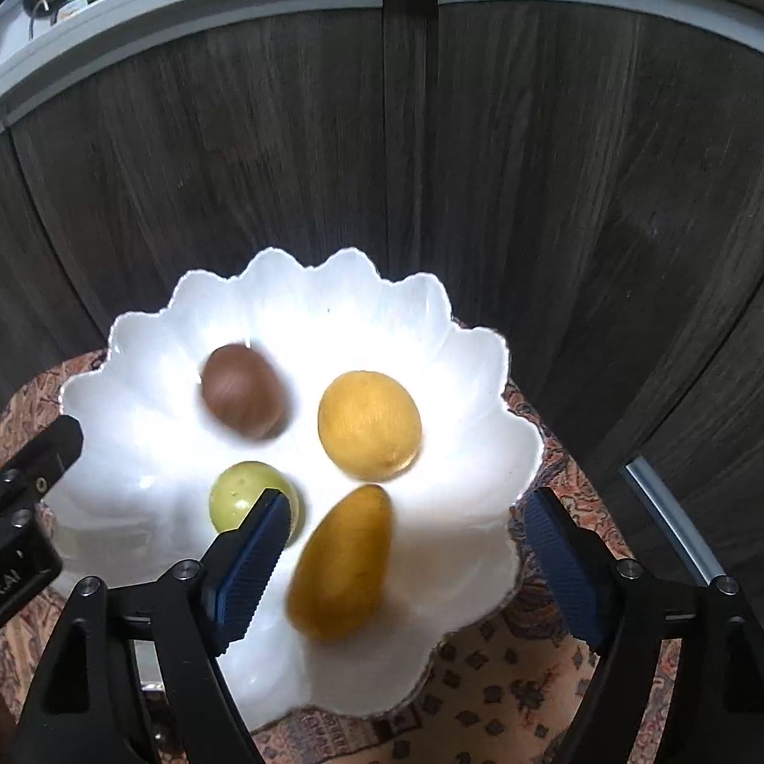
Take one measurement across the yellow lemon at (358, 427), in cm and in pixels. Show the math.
Physical span ~ 5.3 cm
Edge pixels: (317, 427), (422, 427)
Span in pixels = 422 - 317 = 105 px
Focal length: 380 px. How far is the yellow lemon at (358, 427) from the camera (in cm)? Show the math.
Depth = focal length * physical span / span in pixels = 380 * 5.3 / 105 = 19.2 cm
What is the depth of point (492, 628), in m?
0.160
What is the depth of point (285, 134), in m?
0.305
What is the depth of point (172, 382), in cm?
23.0
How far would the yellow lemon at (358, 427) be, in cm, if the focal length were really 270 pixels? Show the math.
Depth = focal length * physical span / span in pixels = 270 * 5.3 / 105 = 13.6 cm
